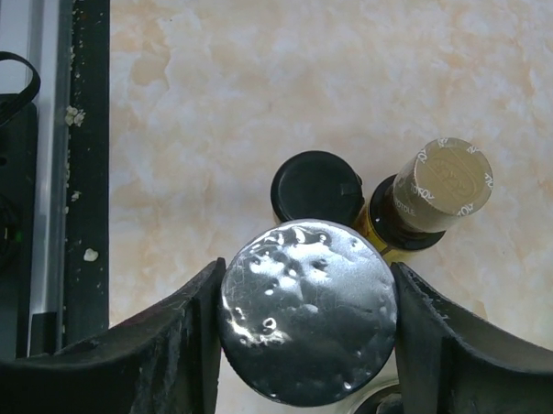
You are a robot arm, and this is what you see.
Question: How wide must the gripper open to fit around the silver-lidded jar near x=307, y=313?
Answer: ~0.052 m

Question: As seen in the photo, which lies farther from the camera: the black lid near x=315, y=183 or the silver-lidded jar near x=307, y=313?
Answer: The black lid

